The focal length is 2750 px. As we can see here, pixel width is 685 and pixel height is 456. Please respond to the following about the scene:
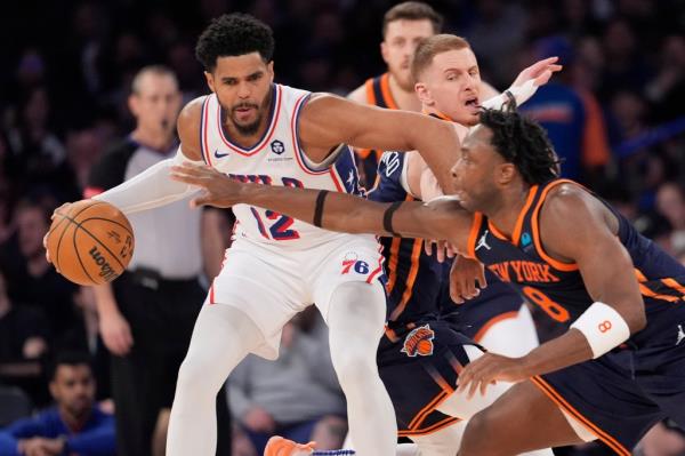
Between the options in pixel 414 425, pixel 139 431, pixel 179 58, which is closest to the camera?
pixel 414 425

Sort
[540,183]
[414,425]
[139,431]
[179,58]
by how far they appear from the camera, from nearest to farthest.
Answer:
[540,183] < [414,425] < [139,431] < [179,58]

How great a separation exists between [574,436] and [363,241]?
4.02 ft

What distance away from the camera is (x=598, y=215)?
989cm

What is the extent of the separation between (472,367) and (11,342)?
8.97 meters

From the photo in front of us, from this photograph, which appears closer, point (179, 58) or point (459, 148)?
point (459, 148)

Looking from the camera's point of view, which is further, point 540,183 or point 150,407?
point 150,407

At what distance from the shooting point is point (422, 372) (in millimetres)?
12000

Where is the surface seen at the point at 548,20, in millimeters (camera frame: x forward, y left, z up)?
(23268, -1746, 1761)

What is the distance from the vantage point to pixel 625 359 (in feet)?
35.1

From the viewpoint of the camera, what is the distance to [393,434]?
34.7 feet

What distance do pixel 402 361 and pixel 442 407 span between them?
0.90 ft

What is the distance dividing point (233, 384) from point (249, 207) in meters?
6.14

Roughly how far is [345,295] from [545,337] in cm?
637

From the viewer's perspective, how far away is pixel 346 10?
25483 millimetres

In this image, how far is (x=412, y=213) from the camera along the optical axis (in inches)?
423

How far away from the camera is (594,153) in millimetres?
20022

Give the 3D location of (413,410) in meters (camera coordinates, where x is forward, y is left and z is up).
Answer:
(12.10, -0.31, -0.81)

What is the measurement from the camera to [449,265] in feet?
42.8

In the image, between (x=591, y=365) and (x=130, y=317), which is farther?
(x=130, y=317)

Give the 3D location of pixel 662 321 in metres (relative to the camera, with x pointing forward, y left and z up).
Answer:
(10.60, -1.24, -0.36)

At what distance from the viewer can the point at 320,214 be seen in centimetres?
1094

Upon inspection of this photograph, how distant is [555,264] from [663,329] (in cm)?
71
